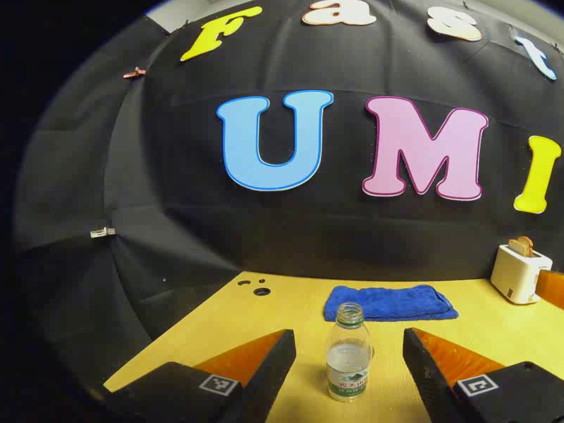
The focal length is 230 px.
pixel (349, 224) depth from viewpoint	0.58 m.
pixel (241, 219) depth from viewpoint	0.67 m.
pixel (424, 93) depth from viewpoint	0.44 m.
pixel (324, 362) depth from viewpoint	0.33 m.
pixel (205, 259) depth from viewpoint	0.73 m.
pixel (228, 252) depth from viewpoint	0.71 m.
